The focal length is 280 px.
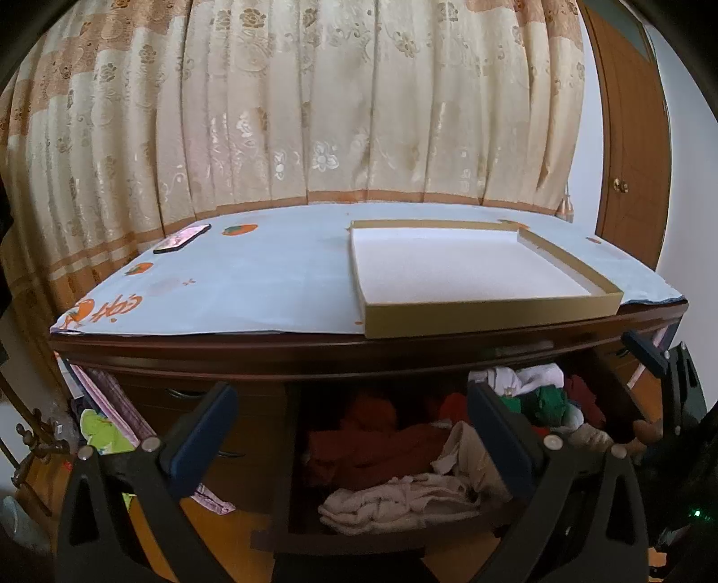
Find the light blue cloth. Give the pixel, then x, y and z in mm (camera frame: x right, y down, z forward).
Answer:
[251,287], at (-109, -21, 287)

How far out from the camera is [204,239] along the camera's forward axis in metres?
0.49

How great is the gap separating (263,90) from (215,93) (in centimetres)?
12.9

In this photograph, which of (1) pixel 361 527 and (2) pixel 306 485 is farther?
(2) pixel 306 485

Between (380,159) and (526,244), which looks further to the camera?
(380,159)

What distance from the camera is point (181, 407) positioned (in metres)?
0.33

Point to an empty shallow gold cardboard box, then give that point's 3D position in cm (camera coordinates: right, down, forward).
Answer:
[494,310], at (11.2, 0.3, 19.5)

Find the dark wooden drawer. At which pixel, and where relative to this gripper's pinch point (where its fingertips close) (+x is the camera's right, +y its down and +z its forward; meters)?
(281, 502), offset (-0.051, 0.108, 0.027)

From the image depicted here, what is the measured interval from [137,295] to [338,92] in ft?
2.08

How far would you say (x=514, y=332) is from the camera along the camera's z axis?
0.21 m

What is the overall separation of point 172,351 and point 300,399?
131mm

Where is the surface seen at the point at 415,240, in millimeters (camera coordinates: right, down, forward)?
(98, -101, 405)

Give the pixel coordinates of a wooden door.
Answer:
(633,148)

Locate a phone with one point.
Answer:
(182,239)

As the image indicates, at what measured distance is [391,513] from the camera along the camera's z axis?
168mm

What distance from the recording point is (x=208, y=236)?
0.51 m

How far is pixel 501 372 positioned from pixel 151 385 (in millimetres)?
463

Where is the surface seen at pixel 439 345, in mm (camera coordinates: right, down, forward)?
(71, 31, 213)

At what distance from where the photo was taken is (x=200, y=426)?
7.4 cm

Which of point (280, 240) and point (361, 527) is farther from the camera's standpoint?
point (280, 240)

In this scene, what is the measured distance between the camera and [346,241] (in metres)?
0.41

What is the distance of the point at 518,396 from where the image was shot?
264 mm
